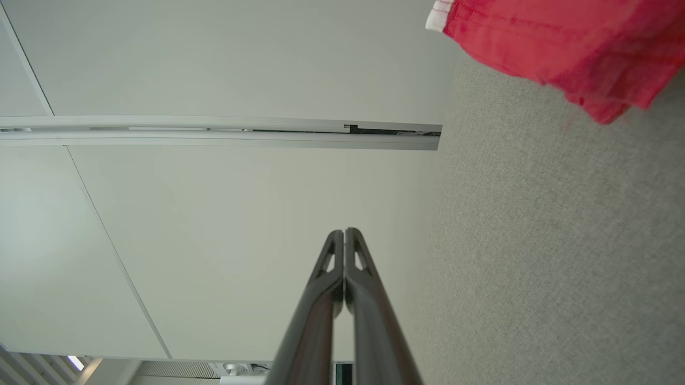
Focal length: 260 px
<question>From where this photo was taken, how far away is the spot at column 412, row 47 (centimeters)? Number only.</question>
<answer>57.0</answer>
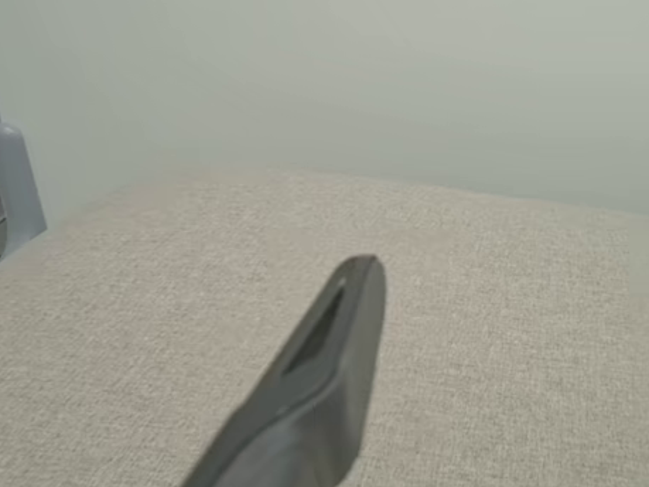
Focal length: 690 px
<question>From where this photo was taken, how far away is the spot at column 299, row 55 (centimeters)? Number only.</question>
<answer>77.3</answer>
